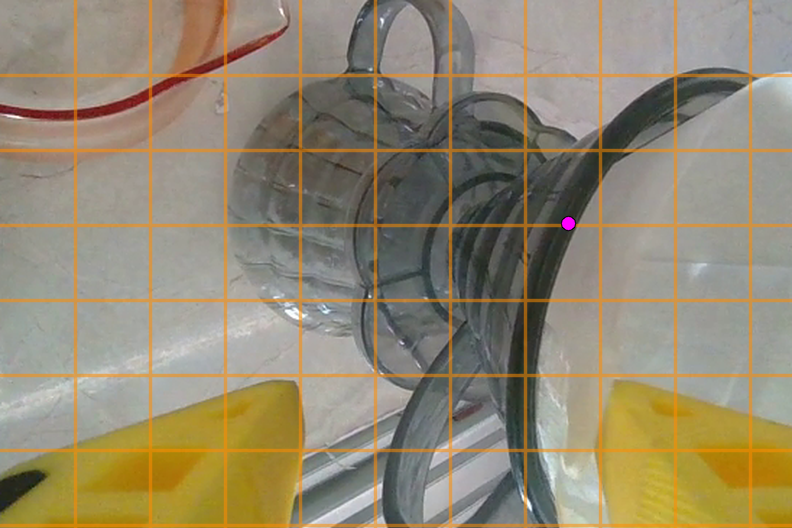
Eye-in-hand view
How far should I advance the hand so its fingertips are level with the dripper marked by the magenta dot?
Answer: 1.3 centimetres
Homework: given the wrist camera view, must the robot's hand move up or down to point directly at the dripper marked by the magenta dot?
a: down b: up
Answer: b: up
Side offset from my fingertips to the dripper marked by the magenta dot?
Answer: right 1.9 centimetres
